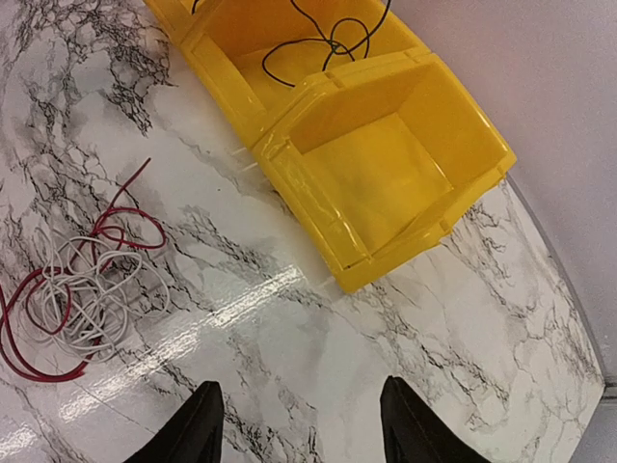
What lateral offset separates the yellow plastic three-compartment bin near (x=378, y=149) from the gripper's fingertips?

7.1 centimetres right, roughly.

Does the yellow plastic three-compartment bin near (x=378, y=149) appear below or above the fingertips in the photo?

The yellow plastic three-compartment bin near (x=378, y=149) appears above the fingertips in the photo.

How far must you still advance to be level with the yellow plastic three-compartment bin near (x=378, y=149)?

Approx. 23.0 centimetres.

